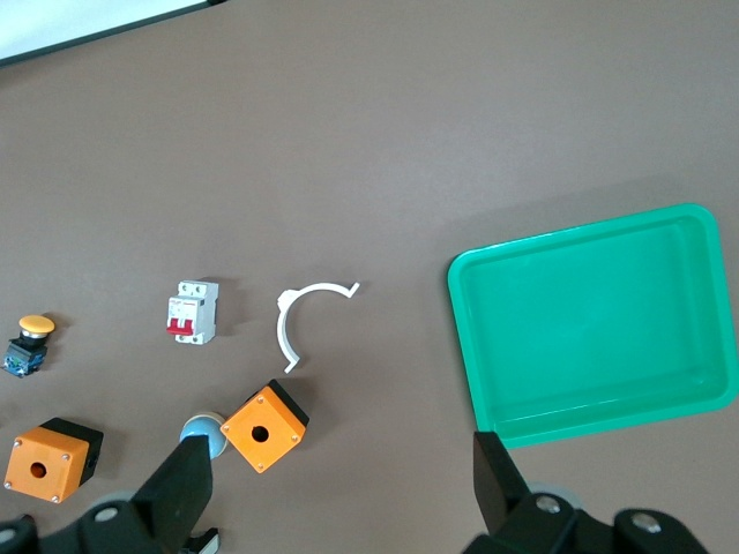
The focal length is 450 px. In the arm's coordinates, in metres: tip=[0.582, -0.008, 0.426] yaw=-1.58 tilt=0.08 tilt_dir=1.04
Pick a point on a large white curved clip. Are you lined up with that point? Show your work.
Large white curved clip: pixel (289, 297)
Where the gripper would land: (383, 298)
Gap right in the image ≈ -0.123 m
Gap up in the image ≈ 0.004 m
Image right, in the arm's axes = (cos(yaw), sin(yaw)) = (cos(-1.58), sin(-1.58)) = (-0.009, -1.000)
Image up, in the arm's axes = (-sin(yaw), cos(yaw)) = (1.000, -0.009)
Move = gap right × image right + gap up × image up = -0.123 × (-0.009, -1.000) + 0.004 × (1.000, -0.009) = (0.005, 0.123) m
Goal = tip + move = (0.582, -0.008) + (0.005, 0.123) = (0.587, 0.115) m
Length of the move = √(0.005² + 0.123²) = 0.123 m
Lined up (within 0.02 m)? 0.123 ≥ 0.02, so no
